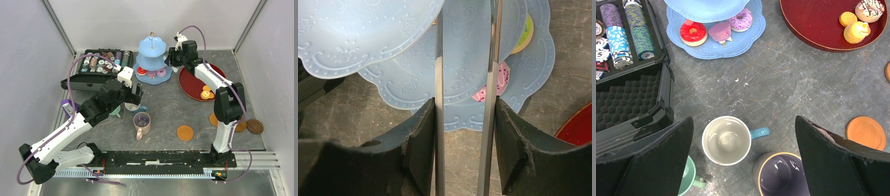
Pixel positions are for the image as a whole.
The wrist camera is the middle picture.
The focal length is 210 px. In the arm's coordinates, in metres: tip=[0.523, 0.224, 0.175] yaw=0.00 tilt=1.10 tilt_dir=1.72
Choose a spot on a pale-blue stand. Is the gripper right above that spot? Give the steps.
Pale-blue stand: at (335, 19)
Where the gripper would land: (497, 111)
Offset right in the image: about -0.075 m
Offset up in the image: about 0.051 m
Image right, in the arm's axes = (cos(yaw), sin(yaw)) = (cos(0.00), sin(0.00)) = (1.000, 0.000)
Image up, in the arm's axes = (-sin(yaw), cos(yaw)) = (0.000, 1.000)
Move = offset right * image right + offset up * image up = -0.075 * (1.000, 0.000) + 0.051 * (0.000, 1.000) = (-0.075, 0.051) m
Target = tip + move = (0.523, 0.224) + (-0.075, 0.051) = (0.448, 0.275) m
Distance to move = sqrt((-0.075)^2 + 0.051^2) = 0.091 m
Lined up (within 0.02 m)? 0.091 >= 0.02, so no
